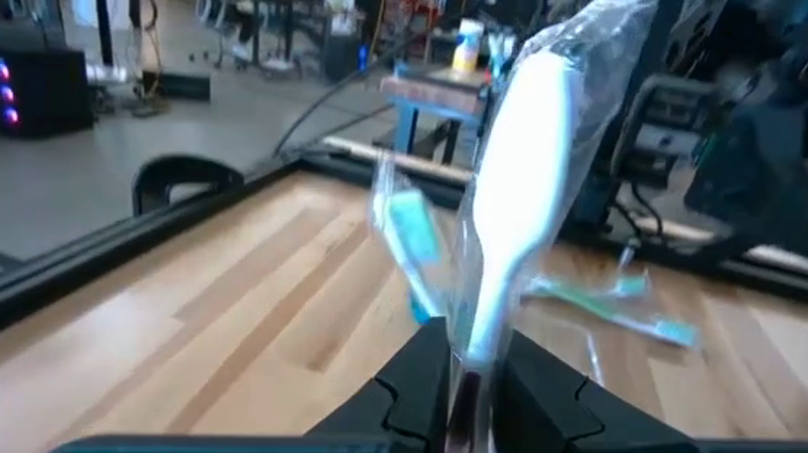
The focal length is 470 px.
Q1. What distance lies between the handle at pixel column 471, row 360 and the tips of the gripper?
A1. About 0.022 m.

